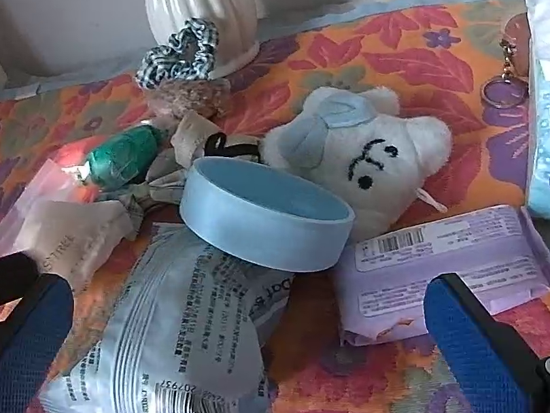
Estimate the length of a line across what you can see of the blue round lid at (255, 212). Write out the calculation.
Actual size ≈ 6.1 cm
Edges: (184, 188), (344, 244)
Apparent size = √((344 − 184)² + (244 − 188)²) = 170 px
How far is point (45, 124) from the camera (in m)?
0.41
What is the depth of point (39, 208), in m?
0.22
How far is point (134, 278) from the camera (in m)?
0.14
